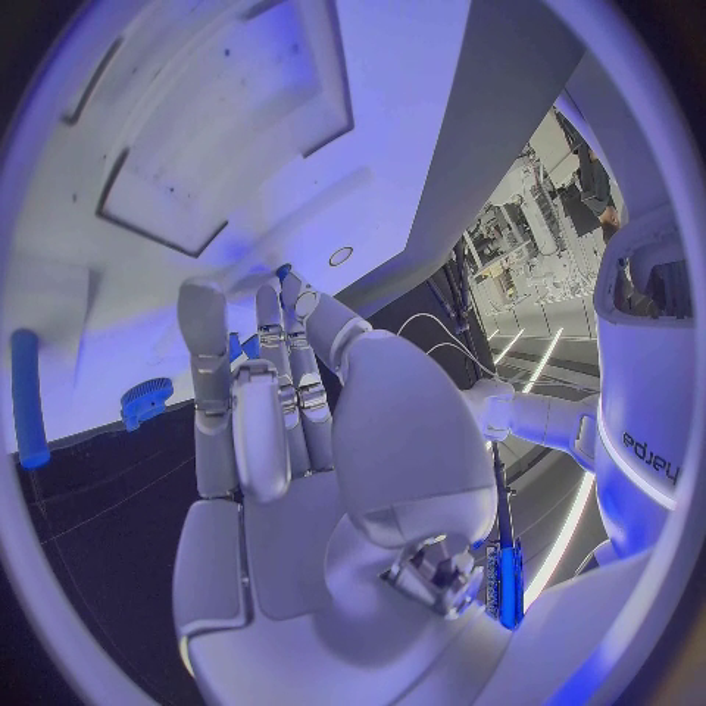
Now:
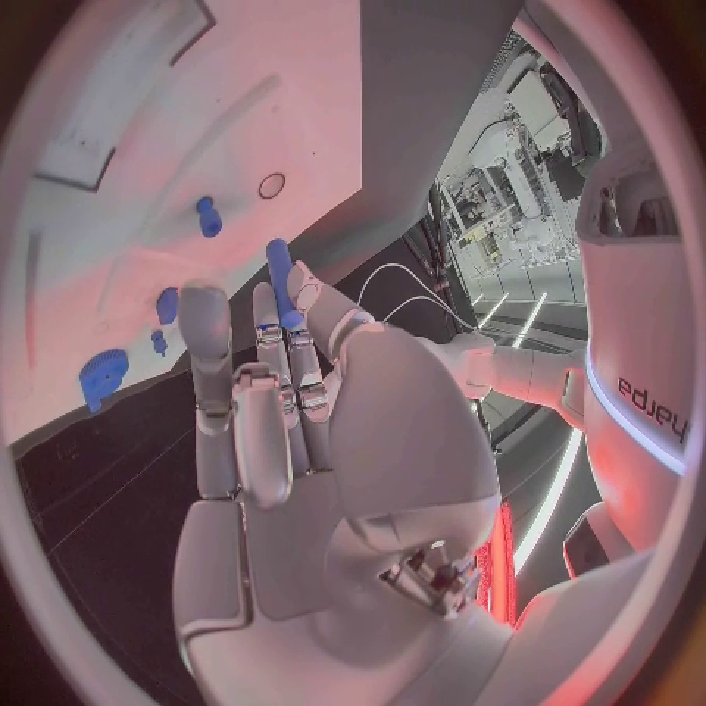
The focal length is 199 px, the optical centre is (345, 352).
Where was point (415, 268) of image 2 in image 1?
[440, 314]
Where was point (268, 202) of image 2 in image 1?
[334, 268]
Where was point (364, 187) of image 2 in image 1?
[406, 248]
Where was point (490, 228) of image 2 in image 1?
[506, 264]
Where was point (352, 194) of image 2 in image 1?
[396, 254]
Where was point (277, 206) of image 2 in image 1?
[338, 270]
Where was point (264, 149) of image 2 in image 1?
[341, 227]
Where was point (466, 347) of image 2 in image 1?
[488, 394]
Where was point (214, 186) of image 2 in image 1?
[293, 255]
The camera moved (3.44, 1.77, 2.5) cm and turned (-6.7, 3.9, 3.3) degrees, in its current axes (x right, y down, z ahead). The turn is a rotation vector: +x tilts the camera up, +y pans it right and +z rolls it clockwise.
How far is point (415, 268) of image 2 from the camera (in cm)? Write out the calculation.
Match in image 1: (440, 314)
Lens distortion: too large to triangulate
Depth ≈ 62.7 cm
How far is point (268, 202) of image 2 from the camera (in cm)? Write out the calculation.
Match in image 1: (334, 268)
Lens distortion: too large to triangulate
Depth ≈ 13.6 cm
